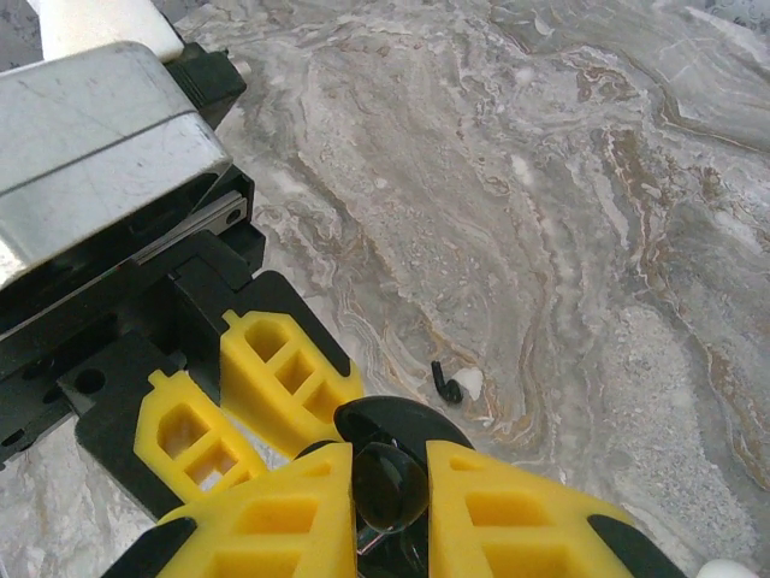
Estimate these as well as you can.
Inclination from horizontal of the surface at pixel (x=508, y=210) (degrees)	0
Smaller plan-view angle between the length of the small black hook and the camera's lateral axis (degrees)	55
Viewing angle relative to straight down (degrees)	28
